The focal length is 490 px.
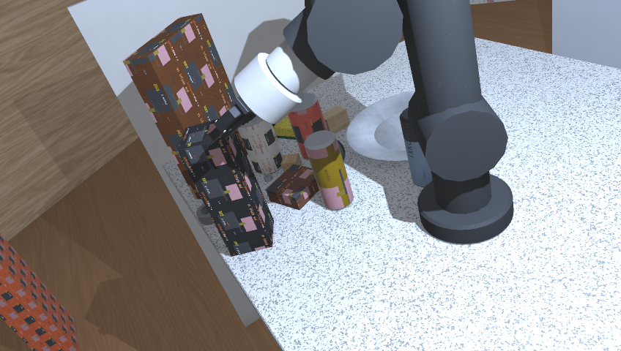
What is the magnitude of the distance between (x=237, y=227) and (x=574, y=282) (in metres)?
0.479

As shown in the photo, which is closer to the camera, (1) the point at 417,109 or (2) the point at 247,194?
(1) the point at 417,109

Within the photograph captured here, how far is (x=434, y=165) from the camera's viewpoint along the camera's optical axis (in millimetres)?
631

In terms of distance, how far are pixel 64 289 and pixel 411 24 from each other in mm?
2155

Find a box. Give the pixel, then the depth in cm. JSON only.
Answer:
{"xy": [228, 189], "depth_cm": 74.4}

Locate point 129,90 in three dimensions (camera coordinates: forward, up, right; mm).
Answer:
(1231, 213, -454)

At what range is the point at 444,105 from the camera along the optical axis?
1.983ft

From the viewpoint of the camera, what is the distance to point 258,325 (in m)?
1.721

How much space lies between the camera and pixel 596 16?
80.92 inches

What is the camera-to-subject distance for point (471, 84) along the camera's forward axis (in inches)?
23.47

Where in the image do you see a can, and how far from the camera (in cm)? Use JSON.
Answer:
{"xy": [329, 170], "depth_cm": 79.2}

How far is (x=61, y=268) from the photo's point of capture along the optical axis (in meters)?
2.337

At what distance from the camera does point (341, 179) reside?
810 mm

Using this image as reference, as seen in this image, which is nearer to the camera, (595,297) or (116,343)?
(595,297)

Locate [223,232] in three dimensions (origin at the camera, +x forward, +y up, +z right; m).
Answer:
(0.792, -0.093, -0.140)

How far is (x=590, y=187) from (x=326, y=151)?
15.50 inches

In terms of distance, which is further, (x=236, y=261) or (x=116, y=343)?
(x=116, y=343)

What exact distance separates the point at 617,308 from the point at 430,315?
0.209 meters

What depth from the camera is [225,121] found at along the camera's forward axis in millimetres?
601
